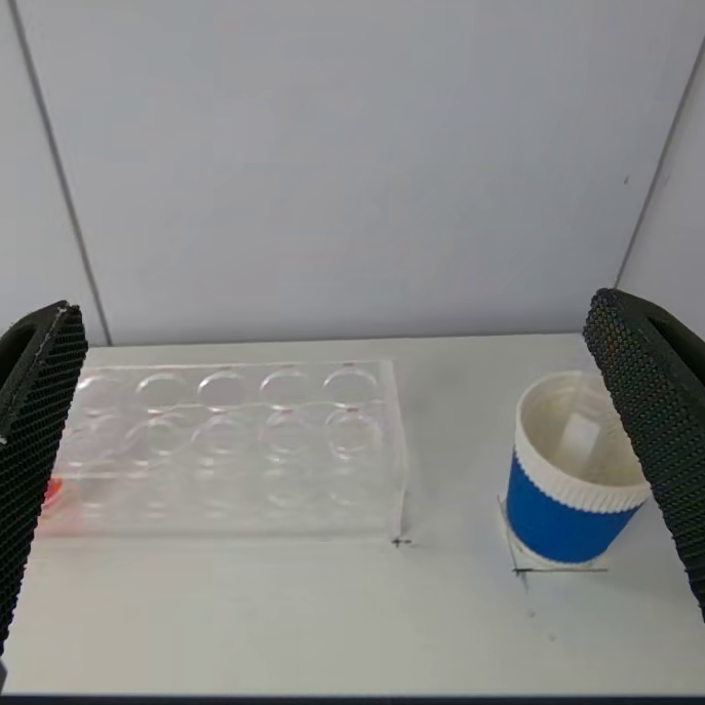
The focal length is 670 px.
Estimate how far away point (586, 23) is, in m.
0.382
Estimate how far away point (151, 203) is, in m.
0.456
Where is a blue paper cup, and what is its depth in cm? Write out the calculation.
Pixel: (573, 503)
Opposite edges: (526, 390), (601, 552)
Apparent span = sqrt((601 - 526)^2 + (552 - 390)^2) = 179 px
Physical span ≈ 9.4 cm
Depth = focal length * physical span / apparent span = 670 * 9.4 / 179 = 35.2 cm
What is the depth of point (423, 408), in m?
0.463
